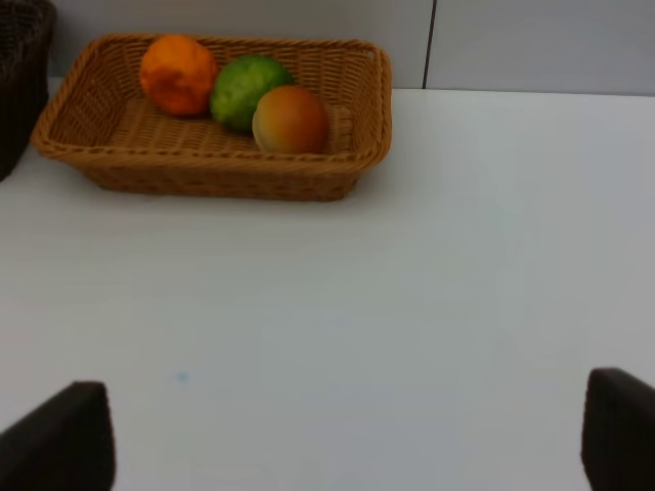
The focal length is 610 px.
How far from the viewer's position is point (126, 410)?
0.416m

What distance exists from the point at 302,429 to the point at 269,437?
0.072 ft

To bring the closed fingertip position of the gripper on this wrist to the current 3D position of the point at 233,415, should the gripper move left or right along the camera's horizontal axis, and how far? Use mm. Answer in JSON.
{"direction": "left", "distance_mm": 66}

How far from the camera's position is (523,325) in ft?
1.523

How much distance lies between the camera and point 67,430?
102mm

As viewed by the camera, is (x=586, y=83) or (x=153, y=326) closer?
(x=153, y=326)

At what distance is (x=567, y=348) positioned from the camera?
1.478 ft

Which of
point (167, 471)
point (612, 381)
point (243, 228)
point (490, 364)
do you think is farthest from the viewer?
point (243, 228)

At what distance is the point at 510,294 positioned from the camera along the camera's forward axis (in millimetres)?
485

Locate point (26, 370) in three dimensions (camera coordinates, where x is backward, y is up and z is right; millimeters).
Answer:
(-438, -85, -211)

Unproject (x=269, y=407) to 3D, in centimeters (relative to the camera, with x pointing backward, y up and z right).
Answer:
(-41.7, -10.7, -3.8)

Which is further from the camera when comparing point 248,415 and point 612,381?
point 248,415

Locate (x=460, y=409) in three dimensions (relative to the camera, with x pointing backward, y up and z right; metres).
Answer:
(-0.417, -0.107, 0.090)

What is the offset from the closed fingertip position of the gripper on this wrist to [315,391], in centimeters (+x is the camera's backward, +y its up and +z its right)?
(-30.6, -6.7, -1.2)

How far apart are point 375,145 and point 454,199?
0.101 metres

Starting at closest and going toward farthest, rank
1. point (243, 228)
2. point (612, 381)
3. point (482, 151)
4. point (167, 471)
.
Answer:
point (612, 381) < point (167, 471) < point (243, 228) < point (482, 151)

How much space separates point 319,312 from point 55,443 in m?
0.376

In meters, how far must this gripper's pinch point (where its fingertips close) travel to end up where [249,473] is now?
0.293

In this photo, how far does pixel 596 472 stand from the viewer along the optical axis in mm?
114

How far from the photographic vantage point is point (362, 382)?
1.414ft

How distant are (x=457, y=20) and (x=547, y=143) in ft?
0.497

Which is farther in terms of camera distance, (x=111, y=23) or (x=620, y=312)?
(x=111, y=23)

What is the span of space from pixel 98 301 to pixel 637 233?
17.57 inches

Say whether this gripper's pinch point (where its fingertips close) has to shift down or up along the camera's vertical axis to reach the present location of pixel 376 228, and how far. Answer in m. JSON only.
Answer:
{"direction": "up", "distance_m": 0.049}

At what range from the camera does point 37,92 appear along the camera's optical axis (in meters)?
0.590

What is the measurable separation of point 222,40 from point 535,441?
46.2cm

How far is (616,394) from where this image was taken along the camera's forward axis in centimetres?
10.5
